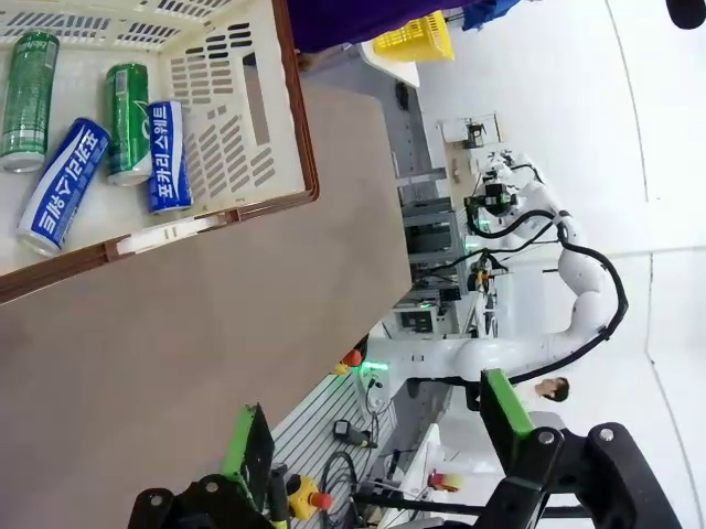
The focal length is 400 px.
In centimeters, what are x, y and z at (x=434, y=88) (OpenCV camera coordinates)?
(68.9, -184.4, 338.8)

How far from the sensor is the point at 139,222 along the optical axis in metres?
0.40

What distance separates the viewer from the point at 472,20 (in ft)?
7.65

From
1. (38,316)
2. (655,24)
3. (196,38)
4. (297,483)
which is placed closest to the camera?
(38,316)

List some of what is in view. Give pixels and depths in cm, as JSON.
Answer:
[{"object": "table", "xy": [167, 365], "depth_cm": 43.9}]

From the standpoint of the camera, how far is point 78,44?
29.9cm

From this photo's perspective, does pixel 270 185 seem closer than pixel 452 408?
Yes

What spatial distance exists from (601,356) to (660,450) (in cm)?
134.1

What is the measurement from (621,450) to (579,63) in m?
3.69

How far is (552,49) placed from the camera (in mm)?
2736

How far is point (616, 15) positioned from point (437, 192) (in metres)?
2.34

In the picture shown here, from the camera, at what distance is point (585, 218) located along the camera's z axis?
3102 millimetres

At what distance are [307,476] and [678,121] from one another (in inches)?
144.69

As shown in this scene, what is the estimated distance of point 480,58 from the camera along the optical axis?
3072 mm

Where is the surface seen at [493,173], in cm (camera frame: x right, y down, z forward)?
(38.1, -32.0, 106.8)

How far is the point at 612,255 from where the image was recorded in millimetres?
3051

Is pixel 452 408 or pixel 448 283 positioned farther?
pixel 452 408

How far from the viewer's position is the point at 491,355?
93.3 centimetres
